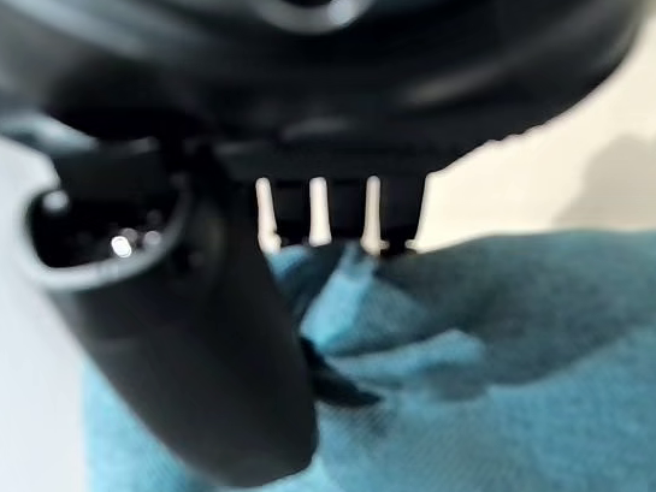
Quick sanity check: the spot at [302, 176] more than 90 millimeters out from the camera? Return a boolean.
false

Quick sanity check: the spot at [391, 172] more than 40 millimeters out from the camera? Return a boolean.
true

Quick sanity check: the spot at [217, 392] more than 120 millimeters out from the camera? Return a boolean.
false

